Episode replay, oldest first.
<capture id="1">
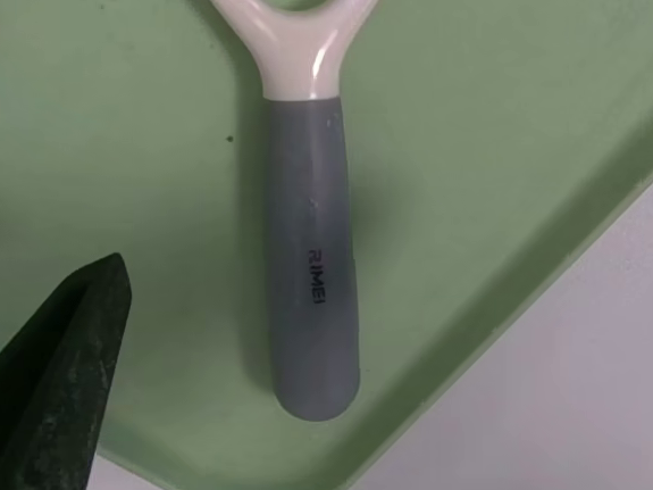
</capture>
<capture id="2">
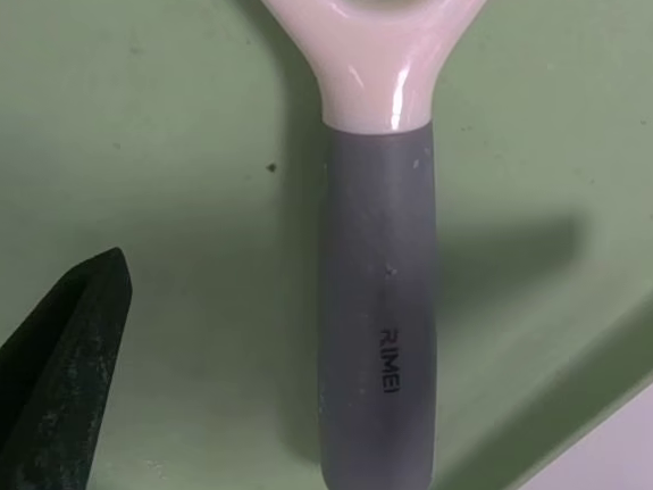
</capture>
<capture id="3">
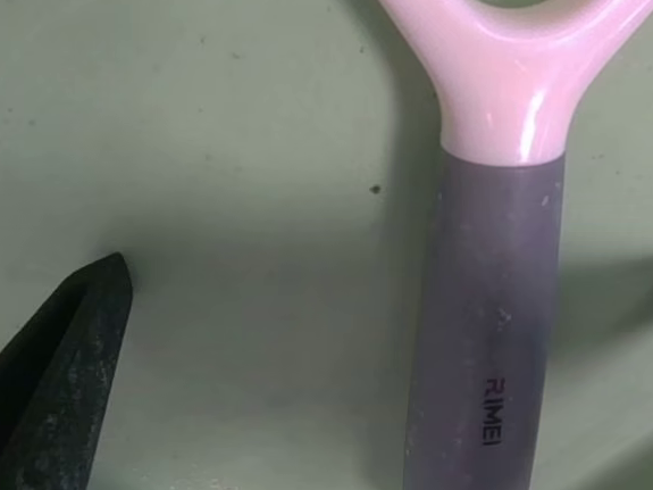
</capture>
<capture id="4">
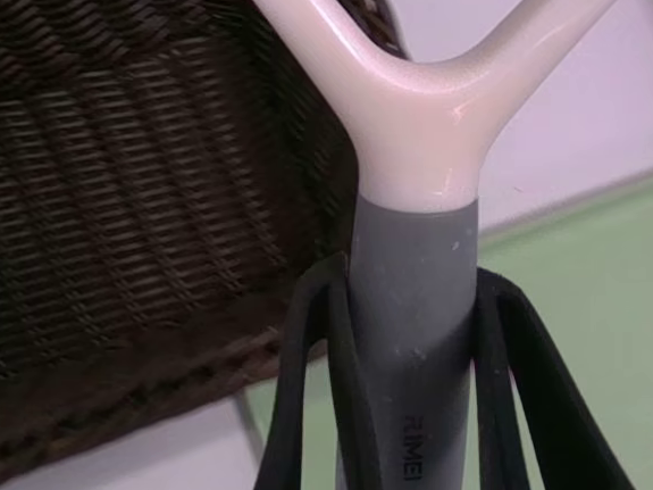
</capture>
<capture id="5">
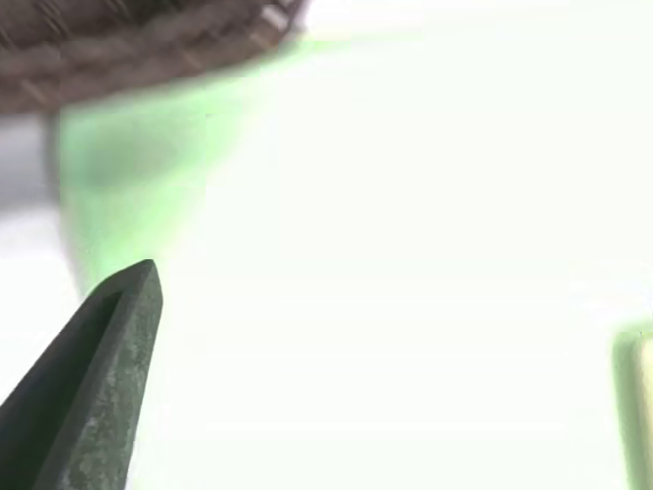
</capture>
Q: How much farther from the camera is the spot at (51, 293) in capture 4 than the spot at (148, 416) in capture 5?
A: 4.5 cm
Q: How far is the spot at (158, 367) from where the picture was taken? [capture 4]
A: 23.0 cm
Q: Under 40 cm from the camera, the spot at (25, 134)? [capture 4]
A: yes
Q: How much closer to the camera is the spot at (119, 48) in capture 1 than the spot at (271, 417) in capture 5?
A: 11.8 cm
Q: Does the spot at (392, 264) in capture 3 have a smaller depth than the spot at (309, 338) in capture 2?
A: yes
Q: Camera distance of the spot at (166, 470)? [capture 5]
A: 28.1 cm
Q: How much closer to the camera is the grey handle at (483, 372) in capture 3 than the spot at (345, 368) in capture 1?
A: 7.7 cm
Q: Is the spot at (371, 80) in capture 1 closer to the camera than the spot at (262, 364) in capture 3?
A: no
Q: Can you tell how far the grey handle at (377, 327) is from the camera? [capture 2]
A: 12.1 cm
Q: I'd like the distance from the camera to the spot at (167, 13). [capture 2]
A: 11.5 cm
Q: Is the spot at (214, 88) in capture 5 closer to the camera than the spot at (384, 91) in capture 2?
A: no
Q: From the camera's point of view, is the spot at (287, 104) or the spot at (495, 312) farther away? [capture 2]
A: the spot at (495, 312)
